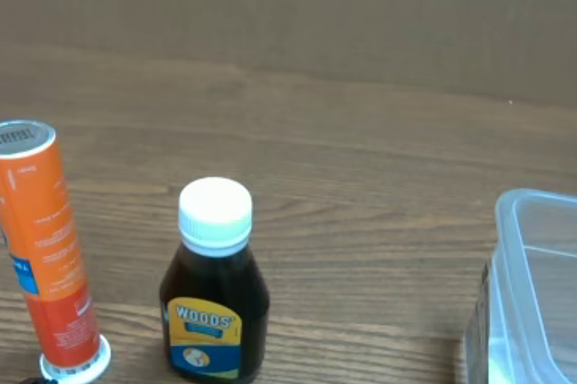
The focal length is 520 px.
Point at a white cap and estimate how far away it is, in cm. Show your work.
Pixel: (217, 207)
Edge pixels: (215, 177), (215, 256)
Span in pixels = 256 - 177 = 79 px
True span ~ 3.3 cm
Depth = focal length * true span / span in pixels = 520 * 3.3 / 79 = 21.7 cm
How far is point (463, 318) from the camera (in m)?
0.33
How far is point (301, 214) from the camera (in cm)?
39.0
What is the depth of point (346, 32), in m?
0.56
